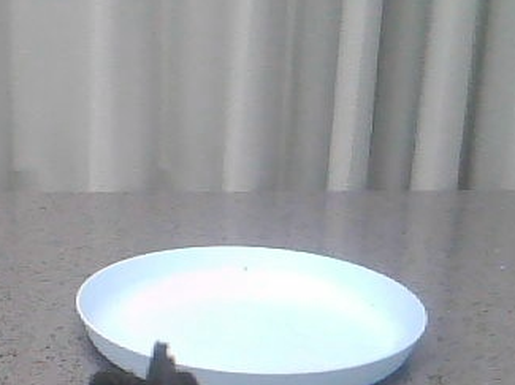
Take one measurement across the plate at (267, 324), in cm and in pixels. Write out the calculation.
True span ~ 17.3 cm
Edges: (80, 315), (422, 333)
Span in the image = sqrt((422 - 80)**2 + (333 - 315)**2) = 342 px
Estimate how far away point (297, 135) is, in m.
0.77
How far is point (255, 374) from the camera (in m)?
0.34
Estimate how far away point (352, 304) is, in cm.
45.3
